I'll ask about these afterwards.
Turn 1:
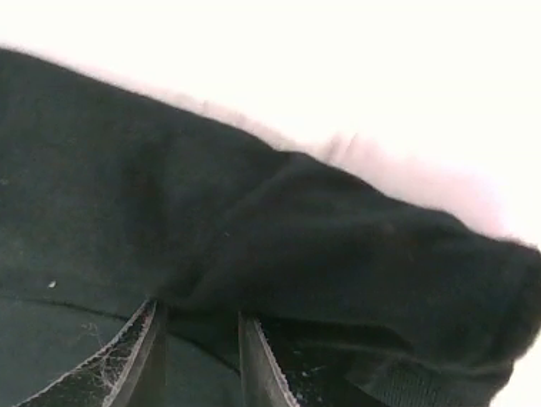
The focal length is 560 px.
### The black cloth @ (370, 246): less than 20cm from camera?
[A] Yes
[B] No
A

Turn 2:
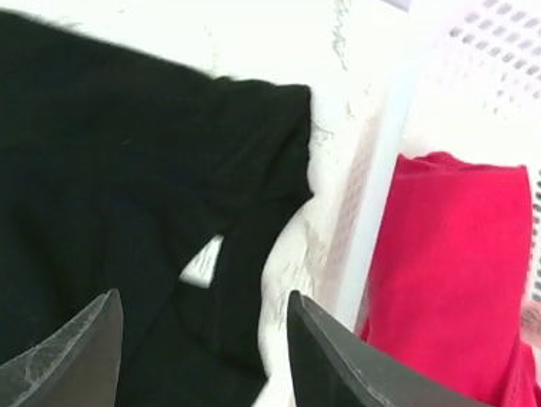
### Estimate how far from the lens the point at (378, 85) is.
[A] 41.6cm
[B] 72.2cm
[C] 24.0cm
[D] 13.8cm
A

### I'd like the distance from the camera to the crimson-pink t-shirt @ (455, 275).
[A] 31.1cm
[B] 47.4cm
A

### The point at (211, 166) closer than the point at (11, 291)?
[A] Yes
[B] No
B

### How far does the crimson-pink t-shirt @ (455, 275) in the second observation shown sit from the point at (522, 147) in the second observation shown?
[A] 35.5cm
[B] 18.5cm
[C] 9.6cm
B

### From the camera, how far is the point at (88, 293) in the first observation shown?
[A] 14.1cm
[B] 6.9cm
A

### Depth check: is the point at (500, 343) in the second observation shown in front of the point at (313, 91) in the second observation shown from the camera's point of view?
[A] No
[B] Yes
B

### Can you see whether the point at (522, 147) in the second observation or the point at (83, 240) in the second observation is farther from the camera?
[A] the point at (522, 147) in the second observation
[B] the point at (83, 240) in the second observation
A

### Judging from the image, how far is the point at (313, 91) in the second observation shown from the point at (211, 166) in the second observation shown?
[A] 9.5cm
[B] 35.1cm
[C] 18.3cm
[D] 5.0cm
A

